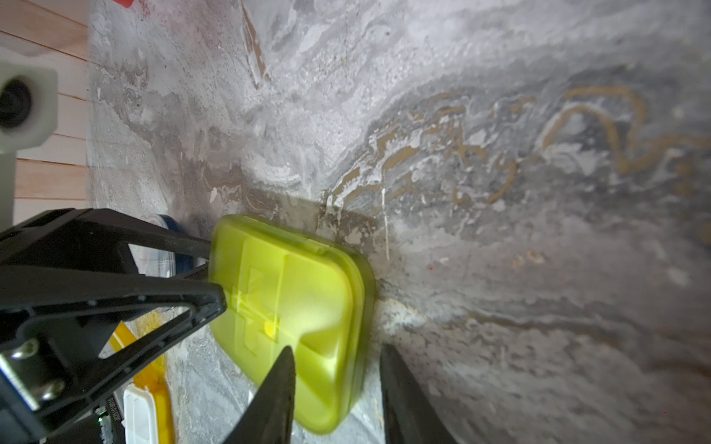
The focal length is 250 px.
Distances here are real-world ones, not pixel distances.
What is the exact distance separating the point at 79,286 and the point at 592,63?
0.181 m

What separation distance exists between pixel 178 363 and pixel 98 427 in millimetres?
259

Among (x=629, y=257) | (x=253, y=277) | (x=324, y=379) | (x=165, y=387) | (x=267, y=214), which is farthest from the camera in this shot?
(x=165, y=387)

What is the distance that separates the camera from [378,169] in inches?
3.98

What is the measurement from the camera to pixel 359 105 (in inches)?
4.16

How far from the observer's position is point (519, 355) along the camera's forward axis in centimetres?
7.4

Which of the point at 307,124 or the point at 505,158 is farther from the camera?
the point at 307,124

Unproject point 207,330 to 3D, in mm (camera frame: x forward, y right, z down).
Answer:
(190, -102, 80)

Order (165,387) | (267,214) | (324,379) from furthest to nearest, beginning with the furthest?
(165,387)
(267,214)
(324,379)

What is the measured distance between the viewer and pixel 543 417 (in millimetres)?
71

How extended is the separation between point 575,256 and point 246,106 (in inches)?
6.57

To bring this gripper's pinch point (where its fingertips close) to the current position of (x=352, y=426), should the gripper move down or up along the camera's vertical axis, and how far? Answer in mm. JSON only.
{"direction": "down", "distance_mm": 37}

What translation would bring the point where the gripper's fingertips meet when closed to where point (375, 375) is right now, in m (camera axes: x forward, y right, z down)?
(0.009, 0.014, 0.011)

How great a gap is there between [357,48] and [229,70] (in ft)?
0.338

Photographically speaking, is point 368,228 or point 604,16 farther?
point 368,228

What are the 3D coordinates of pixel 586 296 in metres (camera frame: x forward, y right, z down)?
(0.065, 0.065, 0.019)

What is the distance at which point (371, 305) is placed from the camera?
0.098m

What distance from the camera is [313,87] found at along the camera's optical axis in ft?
0.397

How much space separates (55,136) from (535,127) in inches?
27.07

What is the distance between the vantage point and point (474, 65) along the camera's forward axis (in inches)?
3.13

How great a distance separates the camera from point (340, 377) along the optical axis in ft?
0.289

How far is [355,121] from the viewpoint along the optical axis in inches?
4.21

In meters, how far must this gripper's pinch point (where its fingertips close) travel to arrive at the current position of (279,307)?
0.032

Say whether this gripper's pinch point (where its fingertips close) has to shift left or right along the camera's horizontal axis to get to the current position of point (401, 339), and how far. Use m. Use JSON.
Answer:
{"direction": "right", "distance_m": 0.023}

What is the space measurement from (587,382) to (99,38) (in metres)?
0.612

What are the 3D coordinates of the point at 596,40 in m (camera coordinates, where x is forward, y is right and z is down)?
(0.063, 0.065, -0.042)

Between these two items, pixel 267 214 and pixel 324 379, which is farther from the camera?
pixel 267 214
